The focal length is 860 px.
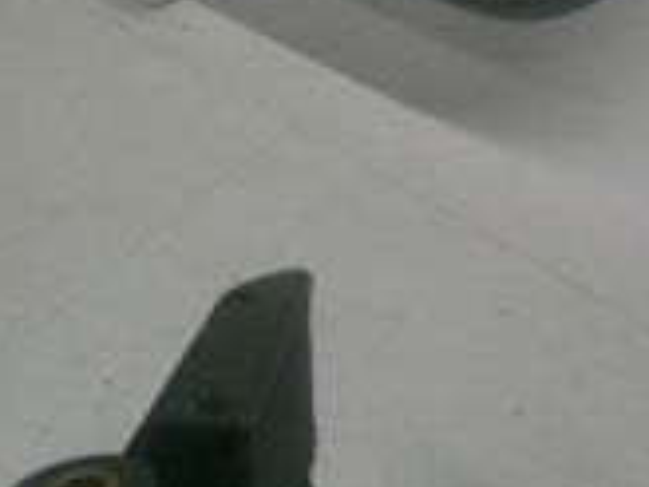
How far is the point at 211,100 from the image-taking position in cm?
20.7

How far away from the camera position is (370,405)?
5.91 inches

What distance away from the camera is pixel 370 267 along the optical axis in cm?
17.1

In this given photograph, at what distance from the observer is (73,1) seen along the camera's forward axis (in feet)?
0.777

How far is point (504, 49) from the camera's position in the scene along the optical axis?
213 millimetres

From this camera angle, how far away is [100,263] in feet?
0.581

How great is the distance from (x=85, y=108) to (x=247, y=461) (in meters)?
0.153

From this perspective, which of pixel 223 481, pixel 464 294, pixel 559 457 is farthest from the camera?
pixel 464 294

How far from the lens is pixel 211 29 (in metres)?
0.225

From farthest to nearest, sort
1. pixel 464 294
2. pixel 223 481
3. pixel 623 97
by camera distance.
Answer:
1. pixel 623 97
2. pixel 464 294
3. pixel 223 481

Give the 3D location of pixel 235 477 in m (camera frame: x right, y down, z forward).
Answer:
(-0.007, 0.019, 0.071)

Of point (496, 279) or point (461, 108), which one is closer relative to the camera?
point (496, 279)

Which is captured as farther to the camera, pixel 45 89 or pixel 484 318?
pixel 45 89

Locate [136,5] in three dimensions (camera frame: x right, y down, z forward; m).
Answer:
(-0.048, -0.061, 0.234)

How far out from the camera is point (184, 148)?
0.647ft

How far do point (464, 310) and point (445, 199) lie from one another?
0.029 m

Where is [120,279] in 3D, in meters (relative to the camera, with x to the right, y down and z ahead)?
(-0.039, 0.007, 0.174)

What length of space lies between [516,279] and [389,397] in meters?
0.036

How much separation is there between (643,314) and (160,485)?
11.4cm

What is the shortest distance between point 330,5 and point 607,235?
10.0cm

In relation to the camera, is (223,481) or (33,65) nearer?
(223,481)

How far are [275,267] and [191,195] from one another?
0.028 m

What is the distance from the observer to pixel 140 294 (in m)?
0.171
